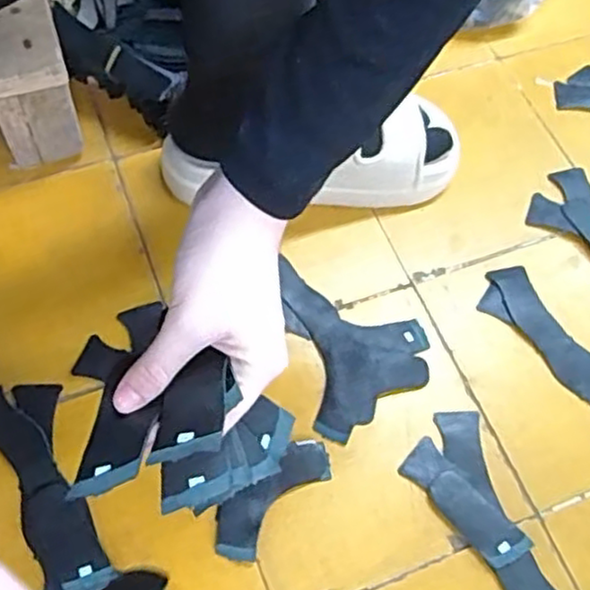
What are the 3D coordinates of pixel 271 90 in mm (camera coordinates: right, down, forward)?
(-11, -92, 315)

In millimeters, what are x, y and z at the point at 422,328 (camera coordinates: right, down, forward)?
(103, 27, 574)

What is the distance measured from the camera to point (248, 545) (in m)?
0.481

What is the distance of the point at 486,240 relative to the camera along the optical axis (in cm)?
61.7

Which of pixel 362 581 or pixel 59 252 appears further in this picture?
pixel 59 252

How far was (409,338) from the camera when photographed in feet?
1.857

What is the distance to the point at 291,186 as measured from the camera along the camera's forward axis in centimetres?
31.9

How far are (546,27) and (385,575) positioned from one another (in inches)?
22.29

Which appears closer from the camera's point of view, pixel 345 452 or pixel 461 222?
pixel 345 452

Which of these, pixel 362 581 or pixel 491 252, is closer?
pixel 362 581

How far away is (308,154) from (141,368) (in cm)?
12.7

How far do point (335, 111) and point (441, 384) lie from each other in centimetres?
30.6

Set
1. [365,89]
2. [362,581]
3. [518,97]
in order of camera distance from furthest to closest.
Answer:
[518,97]
[362,581]
[365,89]

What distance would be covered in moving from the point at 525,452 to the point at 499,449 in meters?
0.019

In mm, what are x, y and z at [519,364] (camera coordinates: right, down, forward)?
(178, 55, 568)

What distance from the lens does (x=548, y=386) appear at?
0.563 meters

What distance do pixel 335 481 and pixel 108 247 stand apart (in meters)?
0.263

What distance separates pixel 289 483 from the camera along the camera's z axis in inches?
19.98

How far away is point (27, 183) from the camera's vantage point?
1.967 feet

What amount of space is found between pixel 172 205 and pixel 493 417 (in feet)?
1.034

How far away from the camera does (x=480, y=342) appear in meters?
0.575

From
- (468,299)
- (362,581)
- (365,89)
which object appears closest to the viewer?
(365,89)

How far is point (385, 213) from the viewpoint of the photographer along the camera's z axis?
0.621 m
